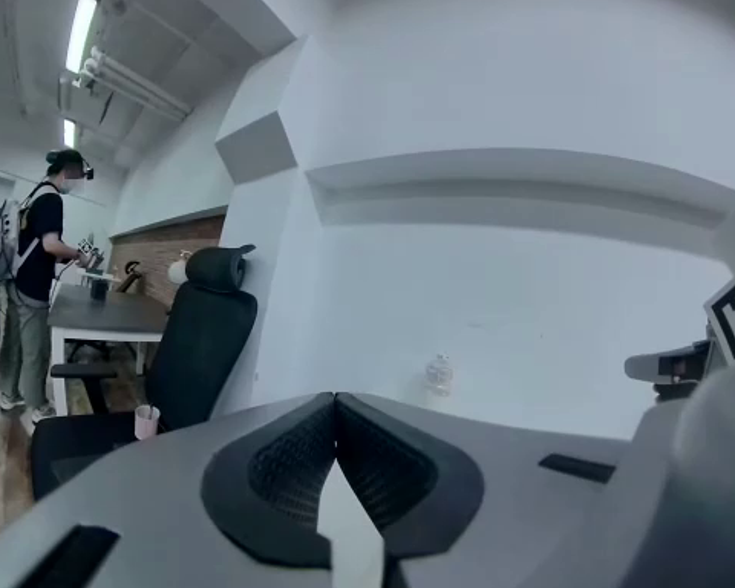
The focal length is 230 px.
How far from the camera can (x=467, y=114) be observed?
0.51 meters

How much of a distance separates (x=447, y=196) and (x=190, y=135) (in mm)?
2264

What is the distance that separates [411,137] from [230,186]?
91.7 centimetres

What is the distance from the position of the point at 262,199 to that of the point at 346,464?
2.823 ft

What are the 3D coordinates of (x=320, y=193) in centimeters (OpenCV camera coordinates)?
(-16.9, -37.5, 80.2)

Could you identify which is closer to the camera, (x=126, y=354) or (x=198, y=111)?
(x=198, y=111)

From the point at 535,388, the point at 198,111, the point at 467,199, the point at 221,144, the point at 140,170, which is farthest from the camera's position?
the point at 140,170

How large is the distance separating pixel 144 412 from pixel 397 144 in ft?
3.88

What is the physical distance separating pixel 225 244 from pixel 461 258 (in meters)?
0.86

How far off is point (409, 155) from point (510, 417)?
75.2 cm

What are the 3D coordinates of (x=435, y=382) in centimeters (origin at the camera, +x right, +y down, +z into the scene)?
(16.8, 21.4, 54.6)

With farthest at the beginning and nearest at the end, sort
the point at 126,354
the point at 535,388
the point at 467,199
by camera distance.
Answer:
the point at 126,354, the point at 467,199, the point at 535,388

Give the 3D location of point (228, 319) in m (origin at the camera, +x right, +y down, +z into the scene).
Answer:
(-0.368, 0.072, 0.551)

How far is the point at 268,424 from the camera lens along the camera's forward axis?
0.07m

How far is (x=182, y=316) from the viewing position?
640 mm

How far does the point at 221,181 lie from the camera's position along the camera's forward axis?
40.45 inches

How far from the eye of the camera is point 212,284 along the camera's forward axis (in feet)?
2.03

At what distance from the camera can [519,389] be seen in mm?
543

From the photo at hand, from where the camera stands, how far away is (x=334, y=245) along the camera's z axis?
0.81m

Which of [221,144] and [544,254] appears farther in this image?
[221,144]

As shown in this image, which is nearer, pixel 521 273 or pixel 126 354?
pixel 521 273

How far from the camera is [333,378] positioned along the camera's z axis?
0.76 m

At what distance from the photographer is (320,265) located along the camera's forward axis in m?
0.83
